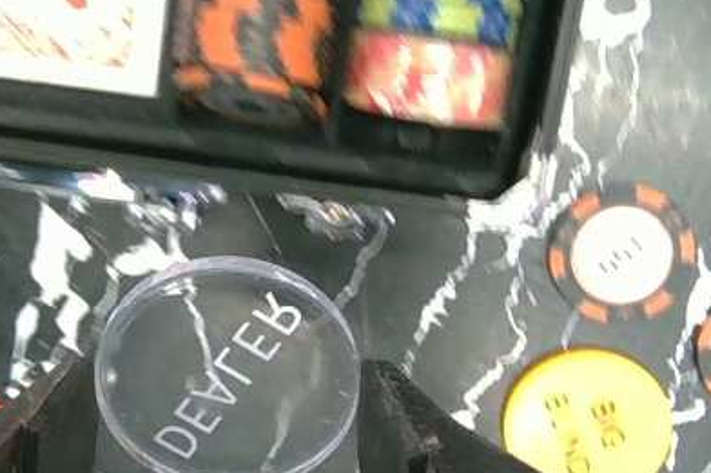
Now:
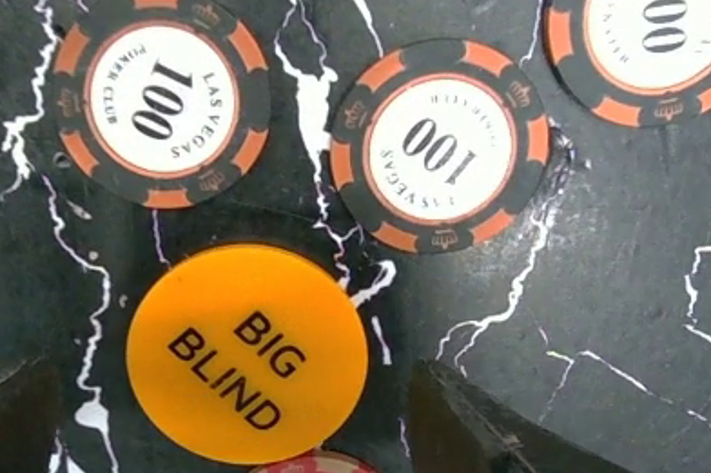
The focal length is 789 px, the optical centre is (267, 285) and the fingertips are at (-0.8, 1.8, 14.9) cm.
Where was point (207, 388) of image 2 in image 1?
[553, 433]
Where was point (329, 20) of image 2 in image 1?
out of view
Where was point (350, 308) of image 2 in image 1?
[668, 422]
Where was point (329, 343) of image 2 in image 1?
[643, 437]
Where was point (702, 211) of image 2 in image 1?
out of view
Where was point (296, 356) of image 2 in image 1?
[619, 436]
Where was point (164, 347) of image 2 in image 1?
[540, 397]
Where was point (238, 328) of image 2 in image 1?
[593, 405]
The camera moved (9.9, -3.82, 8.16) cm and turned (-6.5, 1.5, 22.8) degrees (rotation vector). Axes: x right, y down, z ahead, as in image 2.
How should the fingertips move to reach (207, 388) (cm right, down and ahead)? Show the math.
Match in image 1: (553, 433)
Lens distortion: small
Corrected for the turn = (553, 433) rotated by (6.5, -1.5, -22.8) degrees = (545, 228)
Disparity in x = 545 − 207 = 338 px
Pixels from centre = 545 − 267 = 278 px
Depth = (focal length × move right − pixels from centre × move ahead) ÷ disparity = (789 × 9.9 − 278 × 8.16) ÷ 338 = (7811.1 − 2268.48) ÷ 338 = 5542.62 ÷ 338 = 16.4 cm
Right of the camera = (x − centre x) × depth ÷ focal length = (207 − 267) × 16.4 ÷ 789 = -1.2 cm
Down from the camera = (y − centre y) × depth ÷ focal length = (388 − 285) × 16.4 ÷ 789 = 2.1 cm
Offset = (right, down, depth) − fingertips = (-1.2, 2.1, 16.4) − (-0.8, 1.8, 14.9) = (-0.4, 0.3, 1.5) cm
Is that point where the fingertips would close? maybe
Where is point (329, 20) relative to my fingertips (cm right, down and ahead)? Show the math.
Match in image 1: out of view, so can't triangulate
Depth by eye ≈ 13.9 cm
Right of the camera = (x − centre x) × depth ÷ focal length = (329 − 267) × 13.9 ÷ 789 = 1.1 cm
Down from the camera = (y − centre y) × depth ÷ focal length = (20 − 285) × 13.9 ÷ 789 = -4.7 cm
Offset = (right, down, depth) − fingertips = (1.1, -4.7, 13.9) − (-0.8, 1.8, 14.9) = (1.9, -6.5, -1.0) cm
Is that point where the fingertips would close? no
